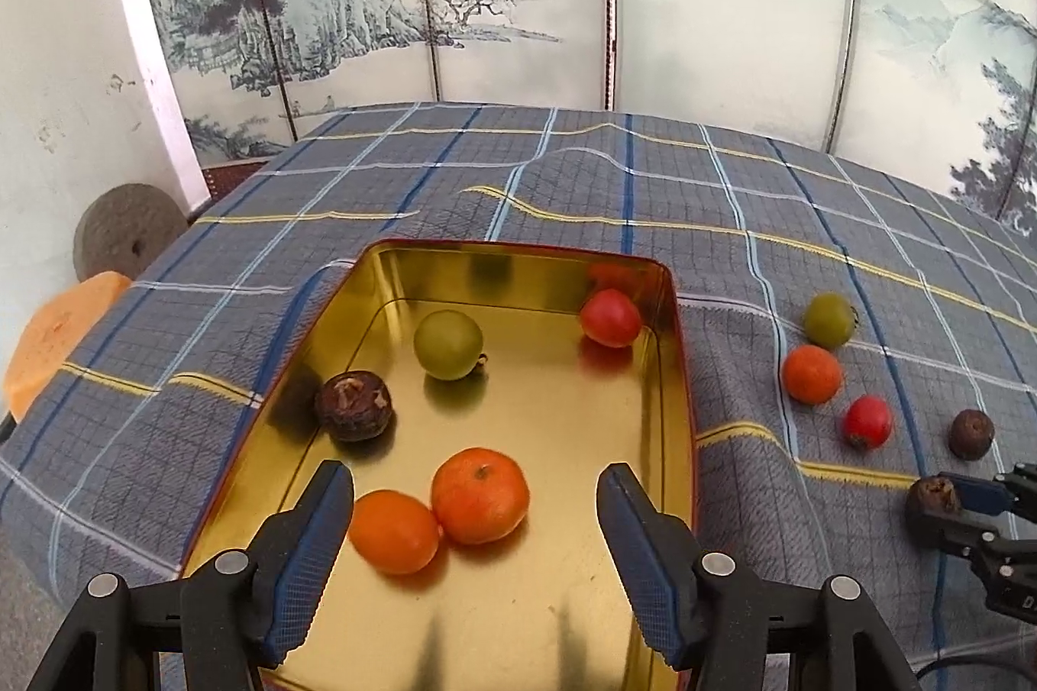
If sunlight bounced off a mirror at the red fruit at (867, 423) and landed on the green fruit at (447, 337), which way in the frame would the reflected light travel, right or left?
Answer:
left
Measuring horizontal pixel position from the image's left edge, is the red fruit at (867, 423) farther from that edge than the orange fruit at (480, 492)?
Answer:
yes
